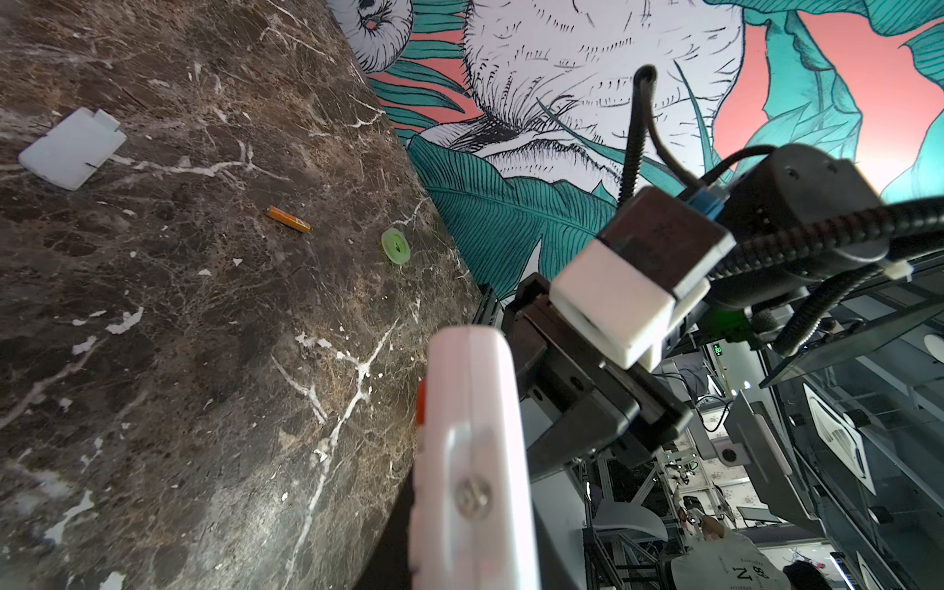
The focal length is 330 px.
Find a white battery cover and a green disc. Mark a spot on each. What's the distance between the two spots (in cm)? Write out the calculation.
White battery cover: at (72, 148), depth ≈ 20.5 cm
Green disc: at (397, 247), depth ≈ 49.6 cm
Offset across the image ≈ 14.7 cm
Depth offset = 49.6 − 20.5 = 29.1 cm
Straight-line distance = √(offset across the image² + depth offset²) = √(14.7² + 29.1²) = 32.6 cm
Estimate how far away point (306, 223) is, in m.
0.344
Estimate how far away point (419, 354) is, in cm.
44.9
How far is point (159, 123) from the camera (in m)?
0.260
